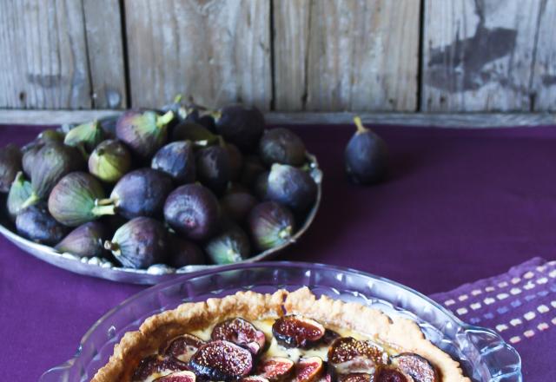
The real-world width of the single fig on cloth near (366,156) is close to 4.0 cm.
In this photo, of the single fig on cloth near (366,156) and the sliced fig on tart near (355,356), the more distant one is the single fig on cloth.
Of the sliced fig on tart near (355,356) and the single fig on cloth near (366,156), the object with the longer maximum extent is the single fig on cloth.
